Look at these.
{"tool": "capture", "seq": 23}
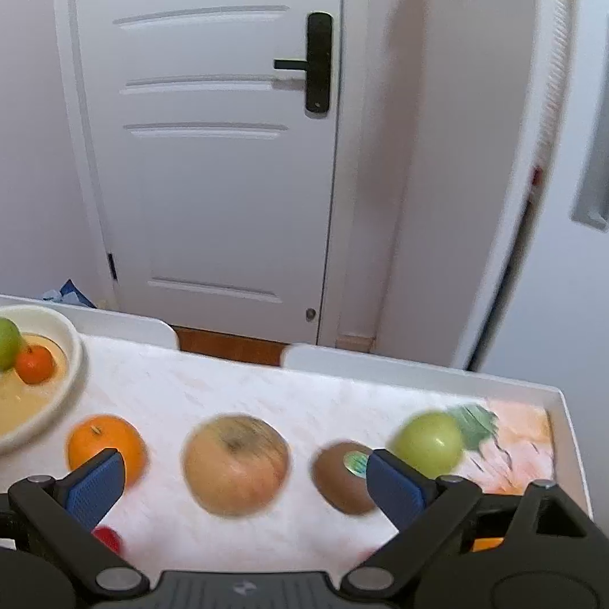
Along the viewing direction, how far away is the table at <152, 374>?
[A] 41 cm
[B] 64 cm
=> [A]
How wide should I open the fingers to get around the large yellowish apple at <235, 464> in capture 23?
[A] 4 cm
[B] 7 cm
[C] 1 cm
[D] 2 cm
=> [B]
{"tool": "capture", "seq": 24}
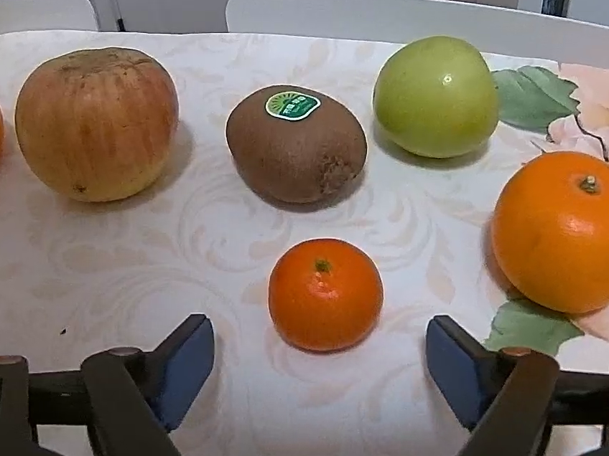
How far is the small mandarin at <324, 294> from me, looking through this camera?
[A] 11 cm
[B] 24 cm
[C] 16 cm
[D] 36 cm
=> [C]
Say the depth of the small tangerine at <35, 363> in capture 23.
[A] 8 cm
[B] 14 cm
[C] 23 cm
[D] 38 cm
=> [D]
